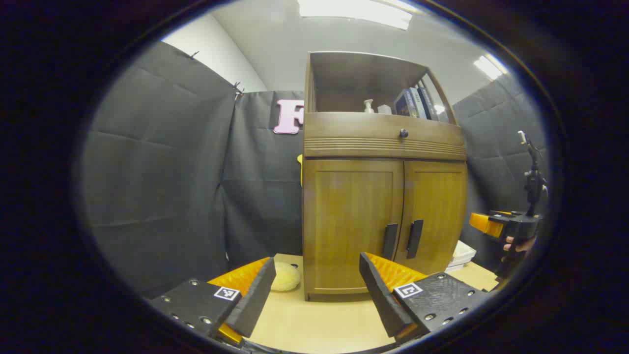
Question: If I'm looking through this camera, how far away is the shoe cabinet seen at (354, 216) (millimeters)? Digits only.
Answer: 475

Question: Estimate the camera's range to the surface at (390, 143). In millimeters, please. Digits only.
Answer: 474

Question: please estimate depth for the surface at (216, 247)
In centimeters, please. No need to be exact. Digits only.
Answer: 78

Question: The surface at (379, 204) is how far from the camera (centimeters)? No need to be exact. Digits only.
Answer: 47

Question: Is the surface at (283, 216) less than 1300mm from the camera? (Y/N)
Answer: Y.

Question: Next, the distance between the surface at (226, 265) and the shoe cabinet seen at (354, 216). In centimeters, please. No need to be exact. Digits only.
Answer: 97

